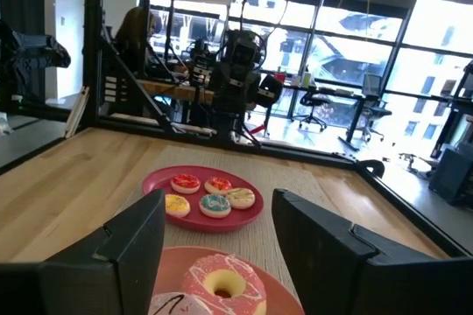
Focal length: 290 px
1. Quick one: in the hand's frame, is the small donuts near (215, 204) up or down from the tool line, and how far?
For the arm to point straight at the small donuts near (215, 204), its up/down shift in the gripper frame is 16.8 cm down.
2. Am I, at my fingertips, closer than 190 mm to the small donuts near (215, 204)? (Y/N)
N
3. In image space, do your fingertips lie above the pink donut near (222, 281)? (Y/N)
Y.
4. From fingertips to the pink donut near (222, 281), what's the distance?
The fingertips are 19.7 cm from the pink donut near (222, 281).
